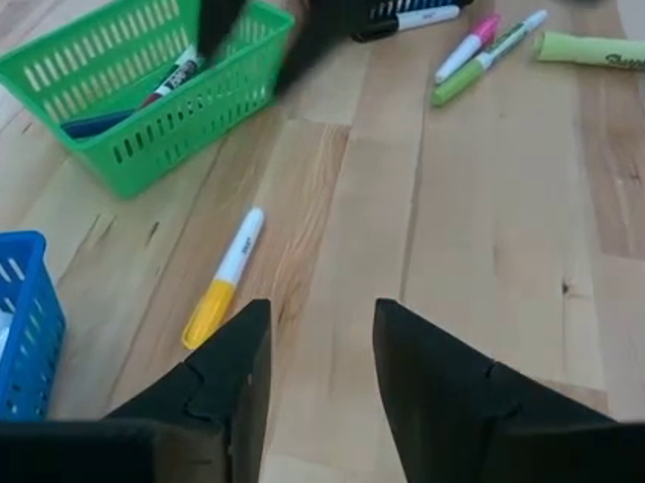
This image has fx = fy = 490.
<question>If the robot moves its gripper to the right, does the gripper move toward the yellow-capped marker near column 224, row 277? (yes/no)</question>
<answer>No</answer>
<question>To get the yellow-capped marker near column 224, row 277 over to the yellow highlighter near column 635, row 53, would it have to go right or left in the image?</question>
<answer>right</answer>
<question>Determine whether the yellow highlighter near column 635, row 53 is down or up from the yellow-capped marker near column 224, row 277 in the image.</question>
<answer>up</answer>
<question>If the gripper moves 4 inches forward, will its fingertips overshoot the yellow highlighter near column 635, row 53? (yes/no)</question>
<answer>No</answer>
